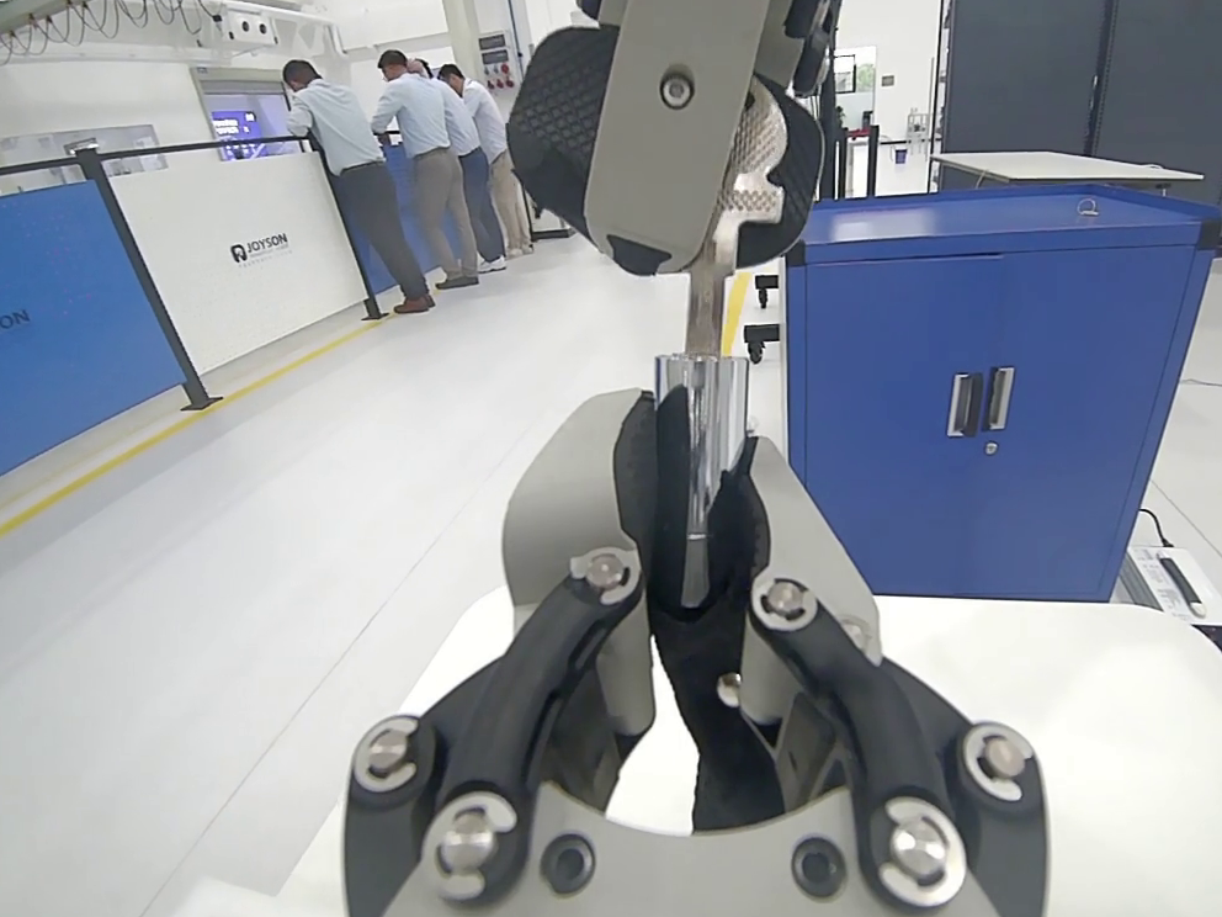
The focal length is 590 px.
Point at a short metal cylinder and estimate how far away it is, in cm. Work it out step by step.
Position in the image: (712, 383)
Endpoints: (701, 355), (701, 603)
Span in the image = 603 − 355 = 248 px
Actual span ≈ 4.7 cm
Distance = focal length × actual span ÷ span in the image = 590 × 4.7 ÷ 248 = 11.2 cm
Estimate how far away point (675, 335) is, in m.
3.08
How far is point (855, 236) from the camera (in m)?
0.91
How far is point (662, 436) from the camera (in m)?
0.12
